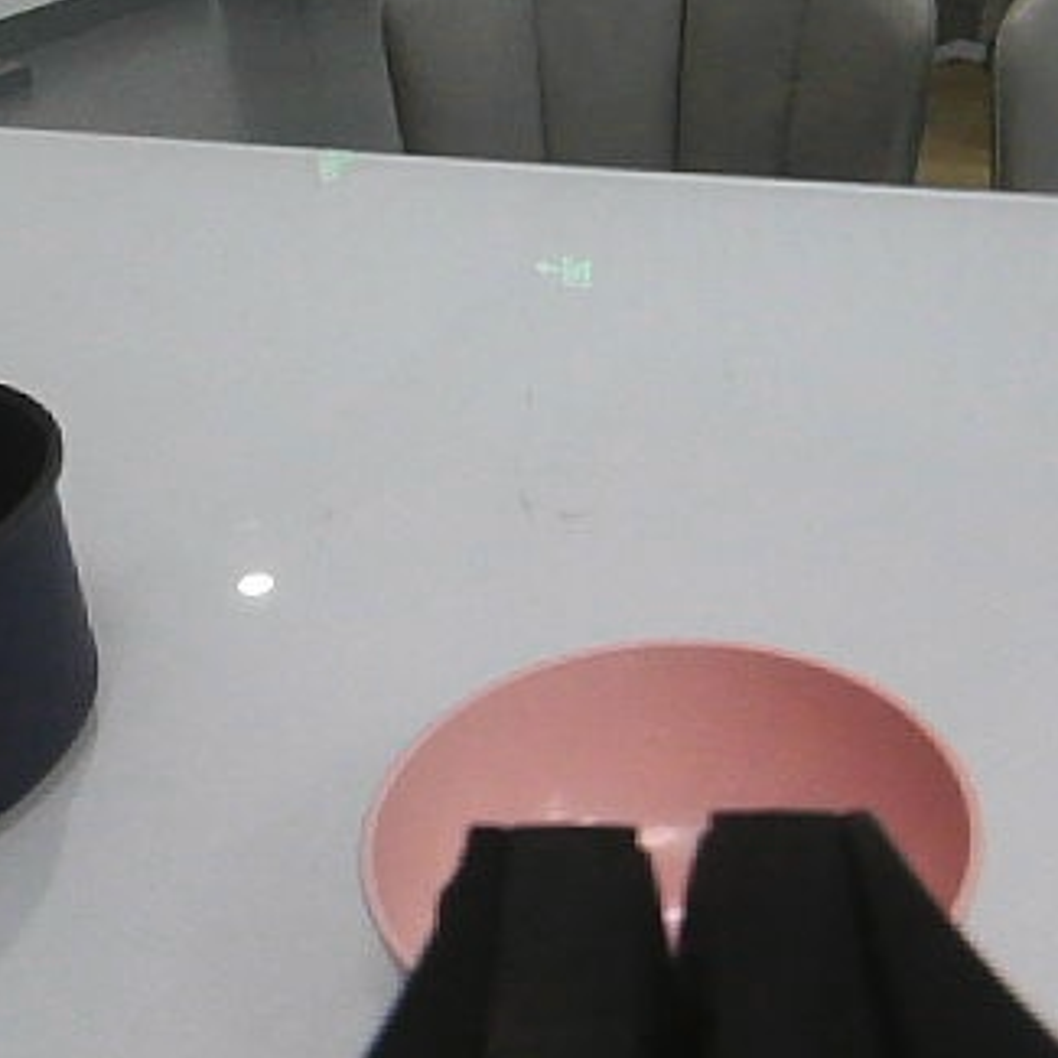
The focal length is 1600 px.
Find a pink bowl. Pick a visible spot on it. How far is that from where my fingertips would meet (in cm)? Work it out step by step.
Where the fingertips would meet: pixel (676, 943), depth ~ 11.7 cm
Pink bowl: pixel (655, 737), depth ~ 41.0 cm
Forward = object depth - fingertip depth = 41.0 - 11.7 = 29.3 cm
Right of the fingertips ~ 0.2 cm
Down from the fingertips ~ 2.8 cm
Distance = sqrt(forward**2 + right**2 + down**2) = sqrt(29.3**2 + 0.2**2 + 2.8**2) = 29.4 cm
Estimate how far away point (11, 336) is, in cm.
76.6
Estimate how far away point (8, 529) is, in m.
0.417
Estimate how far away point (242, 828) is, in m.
0.440
